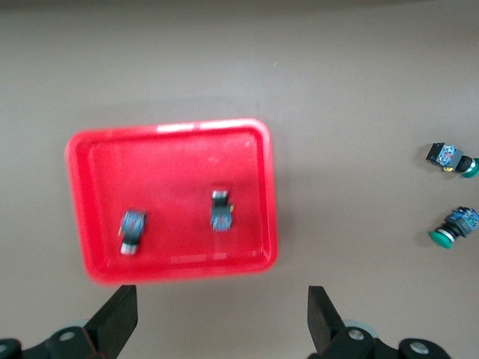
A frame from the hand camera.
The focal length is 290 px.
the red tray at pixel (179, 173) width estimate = 33.6 centimetres
